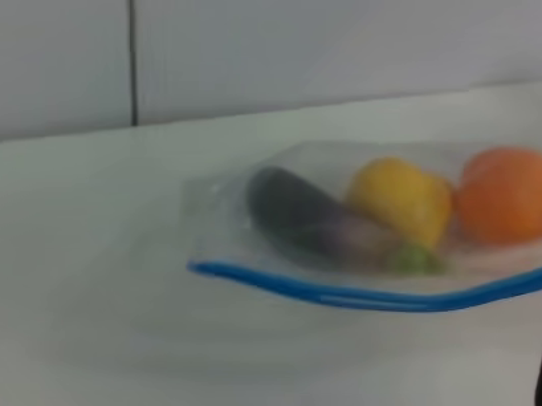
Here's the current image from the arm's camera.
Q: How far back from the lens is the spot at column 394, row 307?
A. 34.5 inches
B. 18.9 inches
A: B.
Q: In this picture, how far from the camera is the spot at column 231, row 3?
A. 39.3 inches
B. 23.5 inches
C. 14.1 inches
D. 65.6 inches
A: B.
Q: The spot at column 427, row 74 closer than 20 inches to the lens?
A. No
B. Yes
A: A.
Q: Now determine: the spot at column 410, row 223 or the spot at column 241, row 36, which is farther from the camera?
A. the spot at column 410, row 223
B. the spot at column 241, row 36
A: B.
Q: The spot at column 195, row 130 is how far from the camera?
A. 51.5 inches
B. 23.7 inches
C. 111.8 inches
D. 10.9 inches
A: B.
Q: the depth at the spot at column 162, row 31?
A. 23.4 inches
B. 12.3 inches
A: A.
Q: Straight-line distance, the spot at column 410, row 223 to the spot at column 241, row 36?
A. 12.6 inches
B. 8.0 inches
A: B.
